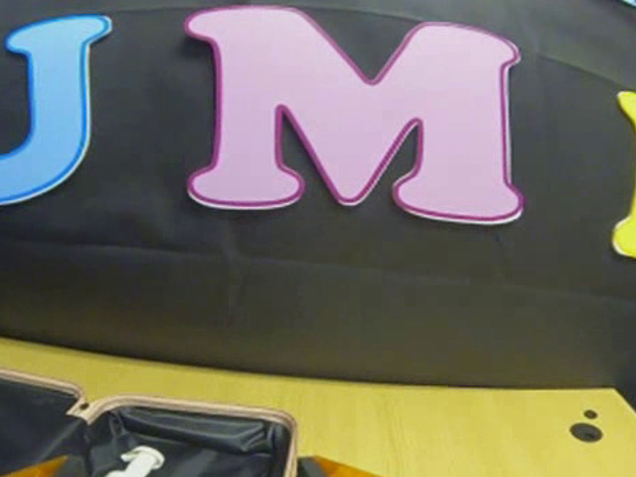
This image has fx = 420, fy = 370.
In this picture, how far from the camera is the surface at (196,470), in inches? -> 13.6
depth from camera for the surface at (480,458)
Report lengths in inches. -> 17.4
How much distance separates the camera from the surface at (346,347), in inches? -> 21.7
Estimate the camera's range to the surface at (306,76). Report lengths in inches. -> 16.3
